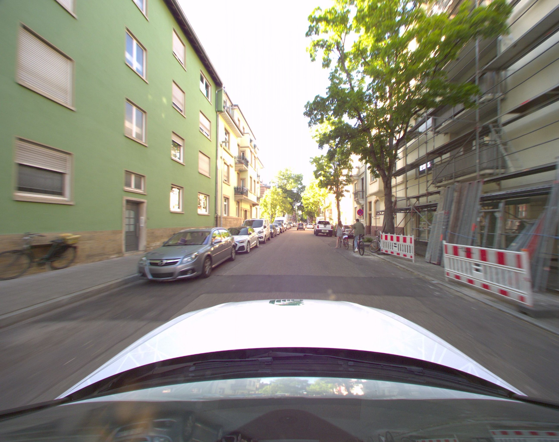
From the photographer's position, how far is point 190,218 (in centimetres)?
1390

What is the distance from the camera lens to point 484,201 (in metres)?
8.89

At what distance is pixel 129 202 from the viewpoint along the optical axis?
363 inches

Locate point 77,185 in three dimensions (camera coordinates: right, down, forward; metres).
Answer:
(-6.75, -1.12, 6.85)

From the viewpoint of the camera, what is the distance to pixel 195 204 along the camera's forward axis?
47.7 ft

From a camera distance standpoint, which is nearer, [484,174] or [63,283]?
[63,283]

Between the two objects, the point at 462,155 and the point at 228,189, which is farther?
the point at 228,189

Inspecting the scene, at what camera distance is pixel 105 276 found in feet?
19.1

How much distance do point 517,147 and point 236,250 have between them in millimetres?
11406

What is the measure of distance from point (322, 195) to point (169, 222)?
1262 inches

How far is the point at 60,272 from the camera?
5.96 m

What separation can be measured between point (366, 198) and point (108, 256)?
23496 millimetres

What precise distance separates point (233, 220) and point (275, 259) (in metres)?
14.9

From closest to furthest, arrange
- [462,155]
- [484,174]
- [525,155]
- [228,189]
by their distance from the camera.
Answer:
1. [525,155]
2. [484,174]
3. [462,155]
4. [228,189]

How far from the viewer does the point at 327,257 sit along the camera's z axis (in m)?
9.26

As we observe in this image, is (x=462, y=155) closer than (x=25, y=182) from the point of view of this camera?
No

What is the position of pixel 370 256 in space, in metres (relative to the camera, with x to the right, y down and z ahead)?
(4.16, 1.74, 10.00)

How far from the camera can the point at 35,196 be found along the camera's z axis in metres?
5.88

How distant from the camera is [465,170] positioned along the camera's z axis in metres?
8.89

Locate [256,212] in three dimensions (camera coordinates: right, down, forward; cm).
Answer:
(-455, -121, 3526)

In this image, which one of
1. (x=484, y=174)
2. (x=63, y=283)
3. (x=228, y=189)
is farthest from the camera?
(x=228, y=189)

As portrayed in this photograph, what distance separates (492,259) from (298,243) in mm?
11723

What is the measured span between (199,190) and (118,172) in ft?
22.3
